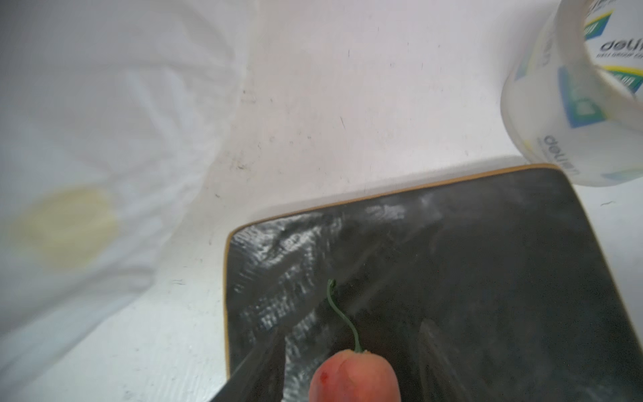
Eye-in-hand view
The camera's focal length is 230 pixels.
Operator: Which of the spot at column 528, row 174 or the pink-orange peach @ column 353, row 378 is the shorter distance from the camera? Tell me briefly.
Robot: The pink-orange peach @ column 353, row 378, by the look of it.
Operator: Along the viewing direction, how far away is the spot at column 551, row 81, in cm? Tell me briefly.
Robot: I'd estimate 12.4 cm.
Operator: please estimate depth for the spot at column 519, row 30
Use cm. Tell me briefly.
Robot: Roughly 17.8 cm.
